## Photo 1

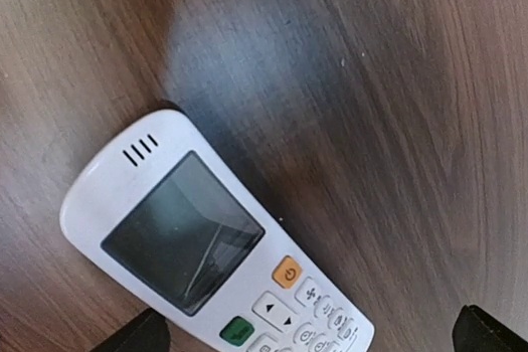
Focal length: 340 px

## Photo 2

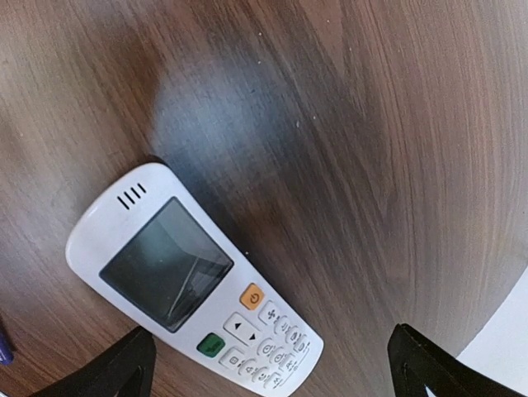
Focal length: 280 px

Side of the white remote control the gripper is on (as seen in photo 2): right
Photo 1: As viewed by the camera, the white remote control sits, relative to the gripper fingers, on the left.
